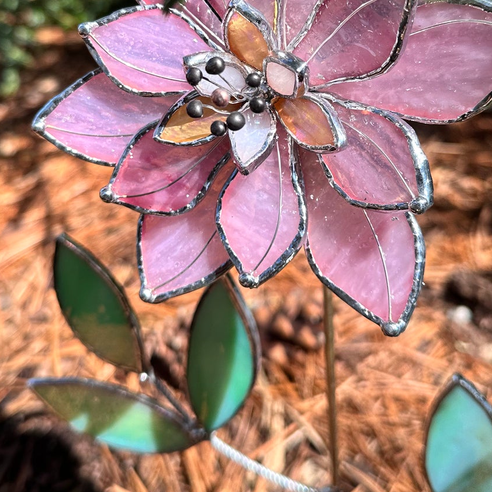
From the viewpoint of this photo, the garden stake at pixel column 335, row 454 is 36.4 centimeters away.
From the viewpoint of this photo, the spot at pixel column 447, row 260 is 51.6 centimeters away.
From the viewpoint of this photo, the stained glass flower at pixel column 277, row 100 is 30.8 centimeters away.
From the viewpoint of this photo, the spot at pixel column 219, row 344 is 37.9 centimeters away.
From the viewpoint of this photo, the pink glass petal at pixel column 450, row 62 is 29.2 centimeters away.
